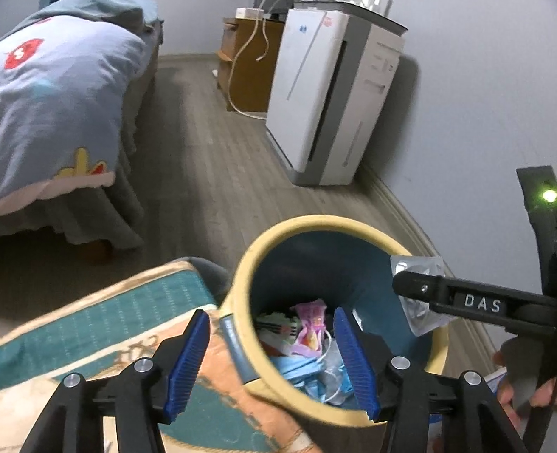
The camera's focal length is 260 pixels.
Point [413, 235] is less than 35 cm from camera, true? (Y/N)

N

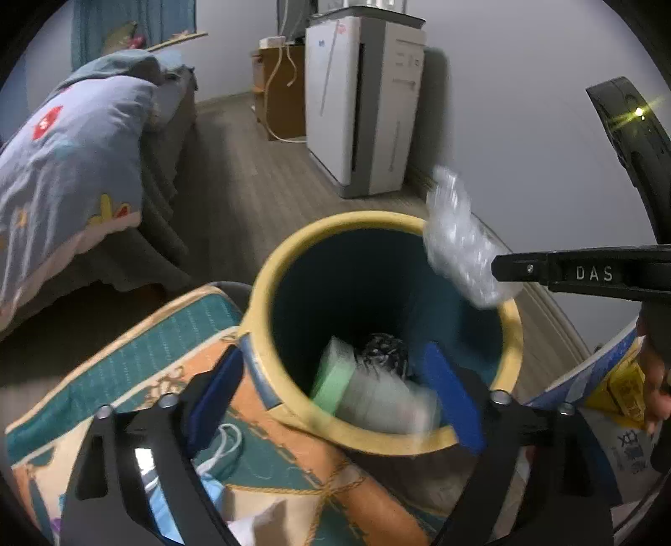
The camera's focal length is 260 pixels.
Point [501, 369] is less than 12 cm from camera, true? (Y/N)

N

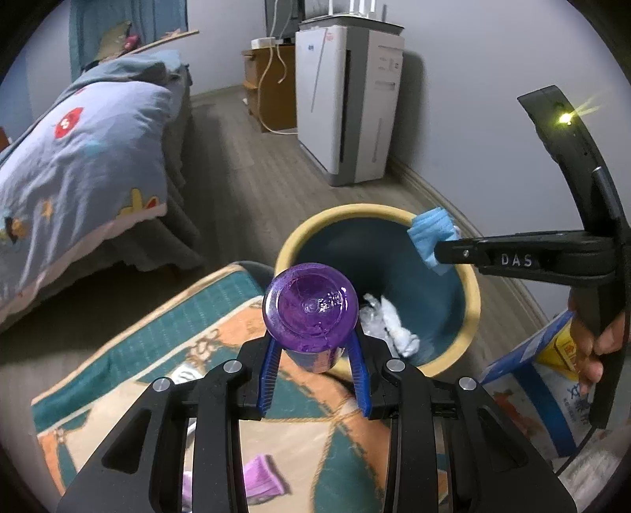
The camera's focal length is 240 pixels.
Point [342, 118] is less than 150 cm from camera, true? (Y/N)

Y

